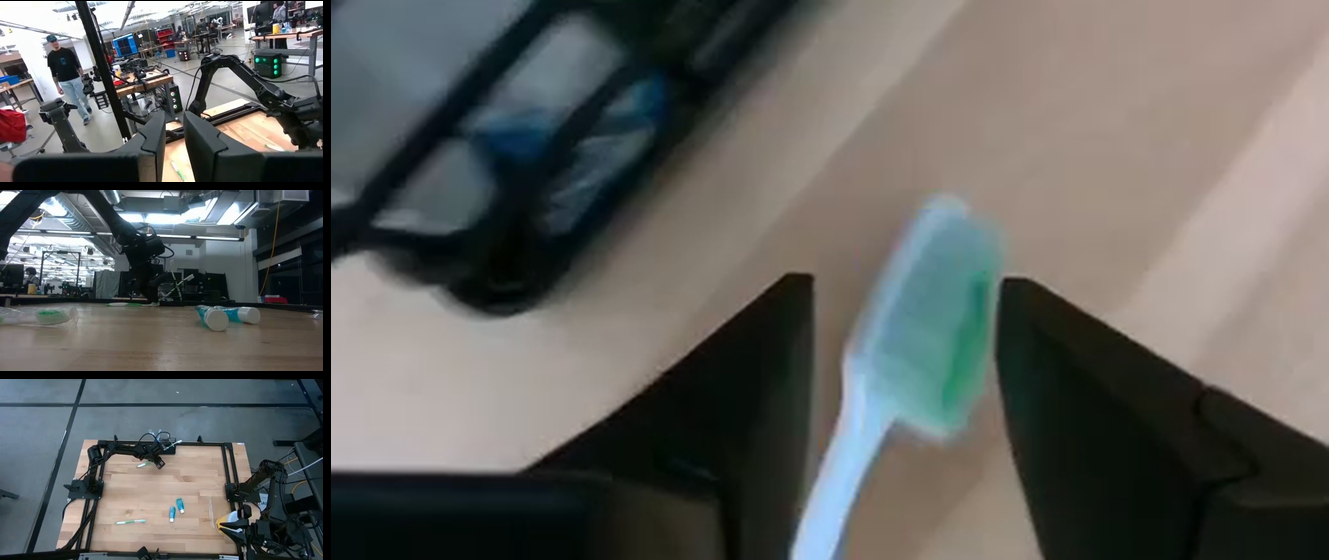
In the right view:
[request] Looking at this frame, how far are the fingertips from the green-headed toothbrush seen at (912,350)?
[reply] 0.006 m
